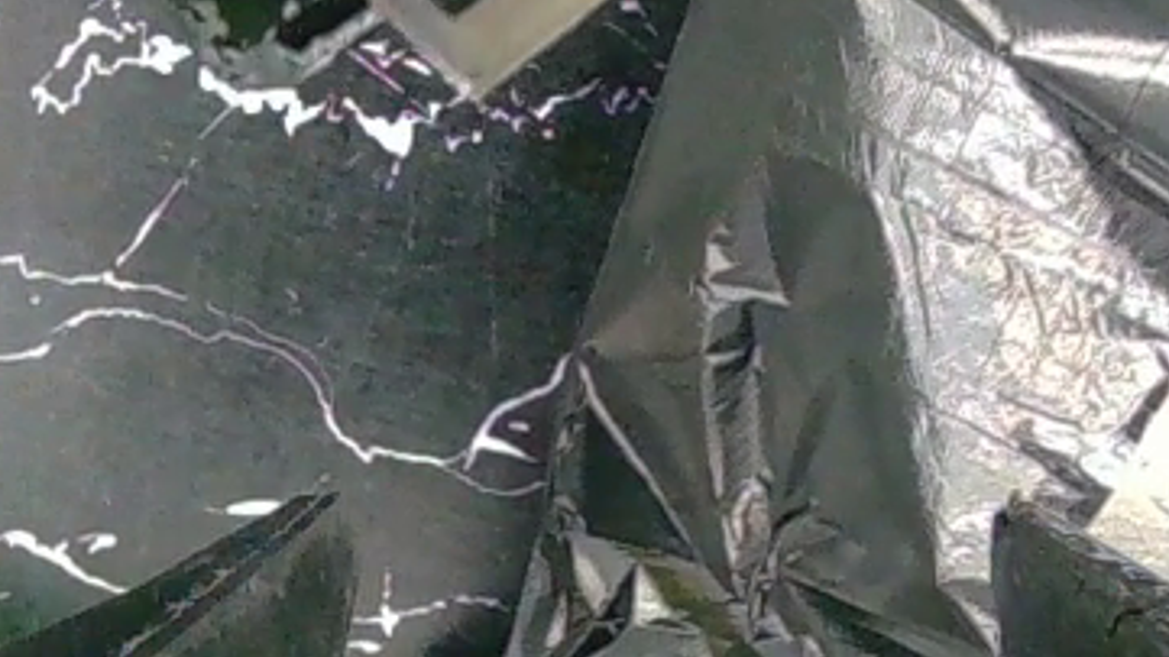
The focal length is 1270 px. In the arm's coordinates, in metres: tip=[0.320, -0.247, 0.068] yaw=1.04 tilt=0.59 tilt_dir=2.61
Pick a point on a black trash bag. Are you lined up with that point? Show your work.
Black trash bag: at (1005, 101)
Going straight down, the gripper lands at: (666, 486)
Offset right in the image ≈ 0.048 m
Offset up in the image ≈ 0.048 m
Image right, in the arm's axes = (cos(yaw), sin(yaw)) = (cos(1.04), sin(1.04)) = (0.506, 0.862)
Image up, in the arm's axes = (-sin(yaw), cos(yaw)) = (-0.862, 0.506)
Move = offset right × image right + offset up × image up = 0.048 × (0.506, 0.862) + 0.048 × (-0.862, 0.506) = (-0.017, 0.066) m
New position = tip + move = (0.320, -0.247) + (-0.017, 0.066) = (0.303, -0.181) m
Length of the move = √((-0.017)² + 0.066²) = 0.068 m
Lined up (within 0.02 m)? 0.068 ≥ 0.02, so no
